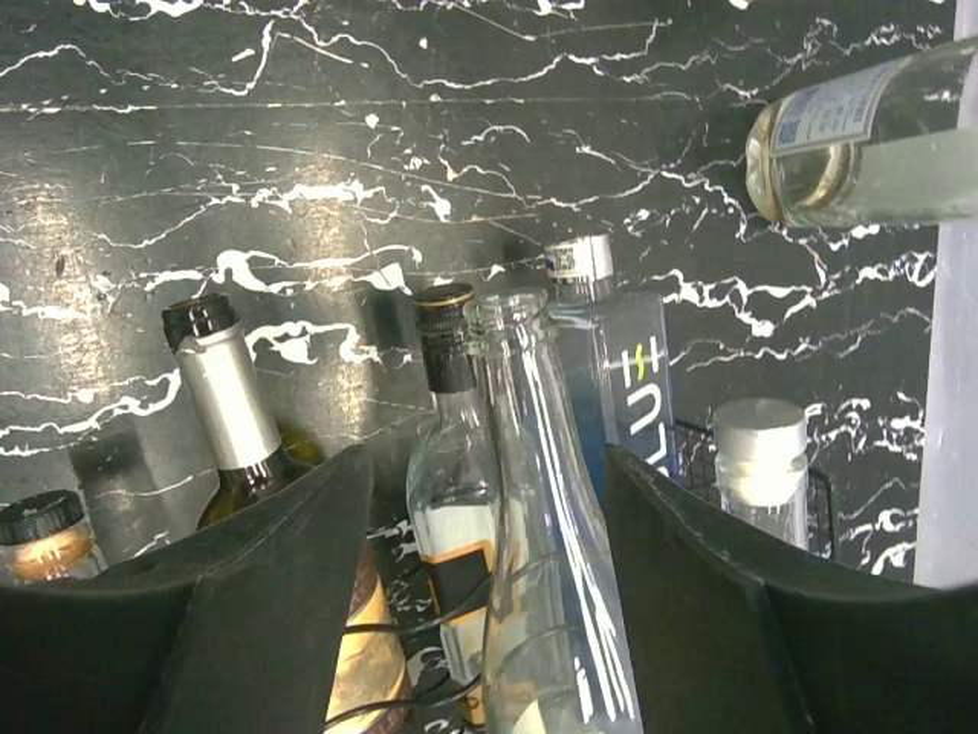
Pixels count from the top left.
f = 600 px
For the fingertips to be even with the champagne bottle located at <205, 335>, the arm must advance 8.1 cm.
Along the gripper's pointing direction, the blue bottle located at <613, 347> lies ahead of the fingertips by 11.5 cm.
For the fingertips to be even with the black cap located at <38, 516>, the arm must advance 2.4 cm.
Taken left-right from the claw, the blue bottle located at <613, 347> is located 6.1 cm to the right.
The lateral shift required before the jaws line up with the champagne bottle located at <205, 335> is 11.0 cm to the left.
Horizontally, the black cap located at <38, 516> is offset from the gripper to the left.
